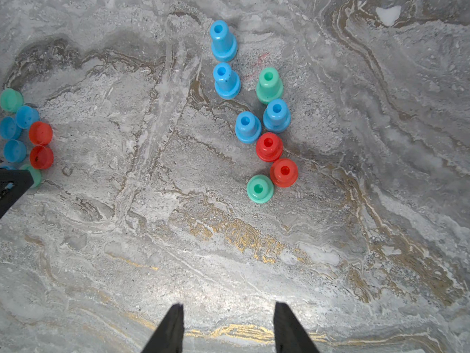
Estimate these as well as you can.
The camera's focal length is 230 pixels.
Do you know how far the fingertips are from the green cap seen at x=260, y=187?
A) 0.069 metres
B) 0.125 metres

B)

For the TCP to reach the blue cap seen at x=224, y=40, what translation is needed in the TCP frame?
A) left by 0.009 metres, down by 0.102 metres, forward by 0.186 metres
B) left by 0.009 metres, up by 0.102 metres, forward by 0.186 metres

B)

From where the fingers are now, what move reaches the red cap seen at x=270, y=143? Give all three directions.
A) right by 0.034 metres, down by 0.024 metres, forward by 0.143 metres
B) left by 0.034 metres, down by 0.024 metres, forward by 0.143 metres
C) right by 0.034 metres, up by 0.024 metres, forward by 0.143 metres
D) left by 0.034 metres, up by 0.024 metres, forward by 0.143 metres

C)

